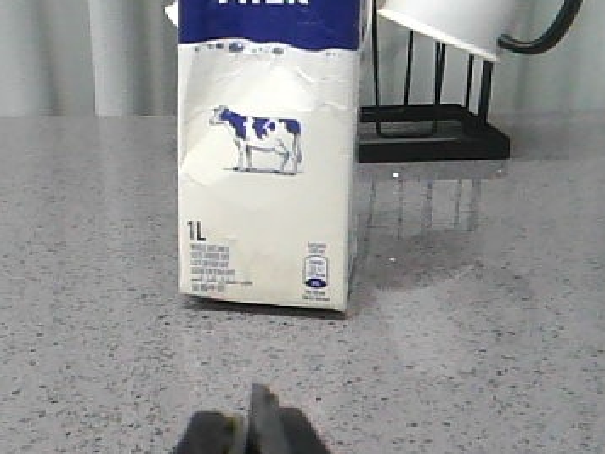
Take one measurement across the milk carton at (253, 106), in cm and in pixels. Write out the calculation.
Physical size: about 7.3 cm
Opposite edges: (179, 106), (357, 106)
Apparent size = 357 - 179 = 178 px
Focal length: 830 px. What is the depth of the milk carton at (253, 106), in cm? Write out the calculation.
Depth = focal length * physical size / apparent size = 830 * 7.3 / 178 = 34.0 cm
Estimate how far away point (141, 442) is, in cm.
27.7
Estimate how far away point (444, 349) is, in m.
0.33
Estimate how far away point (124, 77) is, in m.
0.75
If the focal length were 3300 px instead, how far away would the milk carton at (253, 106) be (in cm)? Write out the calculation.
Depth = focal length * physical size / apparent size = 3300 * 7.3 / 178 = 135.3 cm
